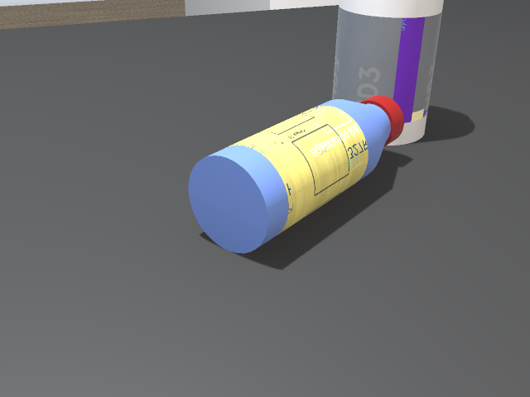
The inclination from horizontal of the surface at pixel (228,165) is 90 deg.
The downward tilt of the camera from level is 28 deg.
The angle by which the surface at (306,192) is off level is 83 deg.
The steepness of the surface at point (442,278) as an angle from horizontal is 0 deg.
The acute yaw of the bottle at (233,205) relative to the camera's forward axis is 37 deg.
